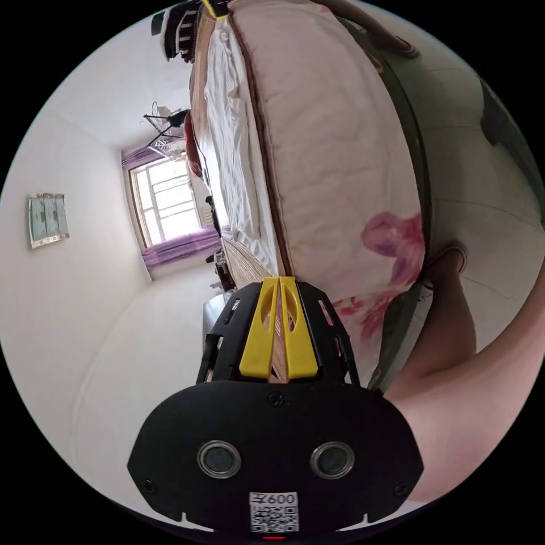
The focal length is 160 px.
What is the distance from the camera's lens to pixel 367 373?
0.35 metres

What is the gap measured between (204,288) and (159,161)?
3.81m

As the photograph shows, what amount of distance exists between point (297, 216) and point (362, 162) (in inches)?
3.68

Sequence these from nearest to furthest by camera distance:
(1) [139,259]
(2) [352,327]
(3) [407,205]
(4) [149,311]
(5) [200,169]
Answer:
(3) [407,205] < (2) [352,327] < (5) [200,169] < (4) [149,311] < (1) [139,259]

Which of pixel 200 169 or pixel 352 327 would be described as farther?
pixel 200 169

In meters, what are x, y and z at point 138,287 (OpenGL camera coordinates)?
(-3.659, -0.269, -3.376)

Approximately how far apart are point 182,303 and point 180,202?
9.840 ft

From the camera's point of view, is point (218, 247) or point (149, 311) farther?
point (218, 247)

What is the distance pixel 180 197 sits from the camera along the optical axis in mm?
3828

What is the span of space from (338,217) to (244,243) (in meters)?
0.32

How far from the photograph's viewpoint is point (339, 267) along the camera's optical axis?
19.0 cm

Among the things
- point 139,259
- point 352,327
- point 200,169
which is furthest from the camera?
point 139,259

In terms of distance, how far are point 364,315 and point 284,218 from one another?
21.5 cm

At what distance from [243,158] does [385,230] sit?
0.670ft

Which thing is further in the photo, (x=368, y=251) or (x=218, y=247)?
(x=218, y=247)

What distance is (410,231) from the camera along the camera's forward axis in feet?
0.49

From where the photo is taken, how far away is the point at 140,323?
90.45 inches

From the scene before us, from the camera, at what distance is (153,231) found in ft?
12.55

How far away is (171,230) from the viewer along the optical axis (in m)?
4.06

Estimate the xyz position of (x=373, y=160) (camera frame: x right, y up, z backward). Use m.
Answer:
(0.100, 0.118, -0.119)

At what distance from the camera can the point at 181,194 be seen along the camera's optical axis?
3.80 m

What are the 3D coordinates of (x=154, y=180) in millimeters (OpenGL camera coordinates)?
(-3442, 2747, -3305)

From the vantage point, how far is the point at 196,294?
3116 mm
